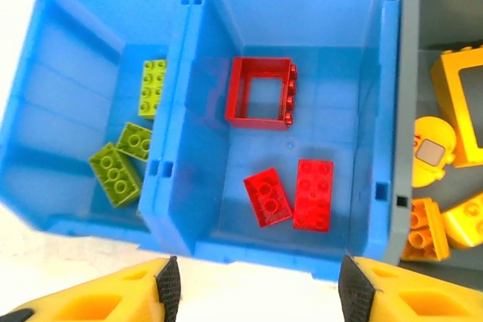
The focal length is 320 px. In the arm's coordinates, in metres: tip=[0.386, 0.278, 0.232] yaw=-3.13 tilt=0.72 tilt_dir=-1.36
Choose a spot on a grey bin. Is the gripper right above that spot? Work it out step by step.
Grey bin: at (459, 2)
Going straight down, the gripper lands at: (296, 246)
Offset right in the image: about 0.134 m
Offset up in the image: about 0.179 m
Image right, in the arm's axes = (cos(yaw), sin(yaw)) = (cos(-3.13), sin(-3.13)) = (-1.000, -0.012)
Image up, in the arm's axes = (-sin(yaw), cos(yaw)) = (0.012, -1.000)
Move = offset right * image right + offset up * image up = 0.134 * (-1.000, -0.012) + 0.179 * (0.012, -1.000) = (-0.132, -0.181) m
Goal = tip + move = (0.386, 0.278) + (-0.132, -0.181) = (0.254, 0.097) m
Length of the move = sqrt((-0.132)^2 + (-0.181)^2) = 0.224 m
Lined up (within 0.02 m)? 0.224 >= 0.02, so no
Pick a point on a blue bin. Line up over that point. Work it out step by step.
Blue bin: at (326, 14)
Going straight down, the gripper lands at: (296, 246)
Offset right in the image: about 0.036 m
Offset up in the image: about 0.198 m
Image right, in the arm's axes = (cos(yaw), sin(yaw)) = (cos(-3.13), sin(-3.13)) = (-1.000, -0.012)
Image up, in the arm's axes = (-sin(yaw), cos(yaw)) = (0.012, -1.000)
Move = offset right * image right + offset up * image up = 0.036 * (-1.000, -0.012) + 0.198 * (0.012, -1.000) = (-0.034, -0.198) m
Goal = tip + move = (0.386, 0.278) + (-0.034, -0.198) = (0.352, 0.080) m
Length of the move = sqrt((-0.034)^2 + (-0.198)^2) = 0.201 m
Already lined up (within 0.02 m)? 0.201 >= 0.02, so no
